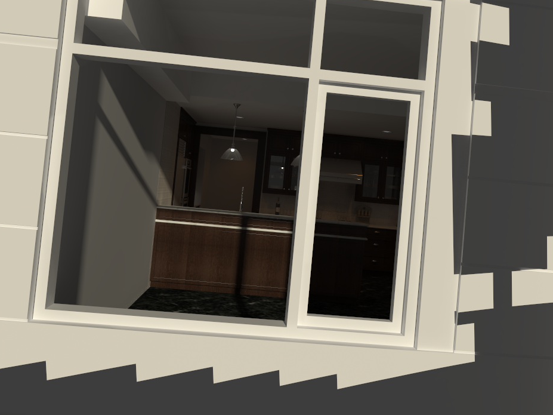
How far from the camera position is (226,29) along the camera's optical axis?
5.10 metres

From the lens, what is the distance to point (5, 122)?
3.05 m

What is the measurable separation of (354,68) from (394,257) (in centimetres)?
468

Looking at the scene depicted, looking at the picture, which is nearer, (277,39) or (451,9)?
(451,9)

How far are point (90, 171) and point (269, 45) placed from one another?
8.12 ft

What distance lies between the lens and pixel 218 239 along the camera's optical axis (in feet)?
23.3

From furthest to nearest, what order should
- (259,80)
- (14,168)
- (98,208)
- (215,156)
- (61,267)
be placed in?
1. (215,156)
2. (259,80)
3. (98,208)
4. (61,267)
5. (14,168)

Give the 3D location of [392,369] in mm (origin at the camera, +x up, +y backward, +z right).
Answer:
(-975, -3263, 702)

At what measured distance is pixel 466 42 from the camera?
3227 mm

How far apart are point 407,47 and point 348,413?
11.5 ft

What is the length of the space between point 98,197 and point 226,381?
199 cm

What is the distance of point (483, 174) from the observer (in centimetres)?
325

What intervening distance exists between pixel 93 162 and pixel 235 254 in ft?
10.8

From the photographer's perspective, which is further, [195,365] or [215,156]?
[215,156]

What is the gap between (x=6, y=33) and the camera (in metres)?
3.03

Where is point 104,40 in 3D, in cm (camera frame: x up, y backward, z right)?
(128, -397, -133)

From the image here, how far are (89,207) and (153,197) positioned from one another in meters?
2.56

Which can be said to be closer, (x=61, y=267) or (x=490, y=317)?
(x=490, y=317)

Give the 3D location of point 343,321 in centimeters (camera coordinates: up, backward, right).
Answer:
(-71, -338, 42)

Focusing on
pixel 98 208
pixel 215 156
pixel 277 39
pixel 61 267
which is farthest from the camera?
pixel 215 156

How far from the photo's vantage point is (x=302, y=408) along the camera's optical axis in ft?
10.6

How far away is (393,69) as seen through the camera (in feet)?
20.1

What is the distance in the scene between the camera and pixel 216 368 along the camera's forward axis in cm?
319
